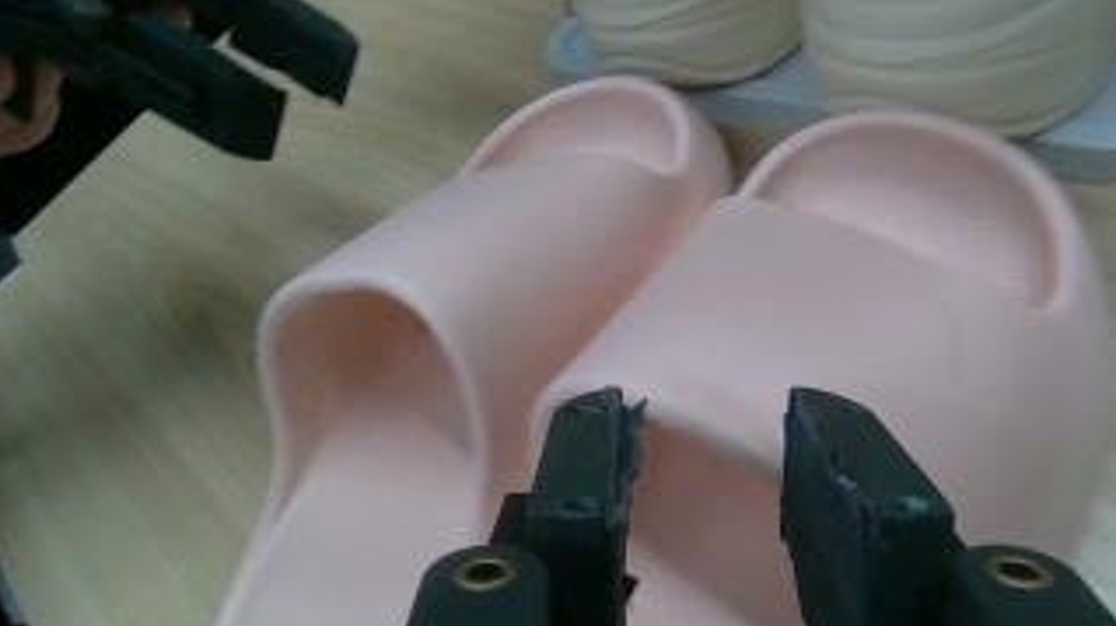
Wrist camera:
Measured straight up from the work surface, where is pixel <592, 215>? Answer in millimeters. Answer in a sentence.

Its height is 51 millimeters.

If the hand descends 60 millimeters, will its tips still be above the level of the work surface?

Yes.

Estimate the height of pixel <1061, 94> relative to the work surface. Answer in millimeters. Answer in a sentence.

Its height is 25 millimeters.

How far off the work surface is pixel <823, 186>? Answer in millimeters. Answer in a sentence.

It's 31 millimeters up.

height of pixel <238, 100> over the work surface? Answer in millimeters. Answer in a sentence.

Its height is 99 millimeters.

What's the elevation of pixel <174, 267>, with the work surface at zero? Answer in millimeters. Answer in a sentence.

It's 0 millimeters up.

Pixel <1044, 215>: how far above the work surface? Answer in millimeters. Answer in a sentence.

It's 36 millimeters up.

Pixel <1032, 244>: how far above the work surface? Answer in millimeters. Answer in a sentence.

It's 32 millimeters up.

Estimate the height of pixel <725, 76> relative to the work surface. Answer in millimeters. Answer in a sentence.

It's 19 millimeters up.

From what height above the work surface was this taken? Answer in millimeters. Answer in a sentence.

The camera is at 186 millimeters.

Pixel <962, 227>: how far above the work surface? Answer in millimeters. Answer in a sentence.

It's 28 millimeters up.

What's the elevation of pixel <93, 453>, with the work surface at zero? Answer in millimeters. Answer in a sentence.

Its height is 0 millimeters.

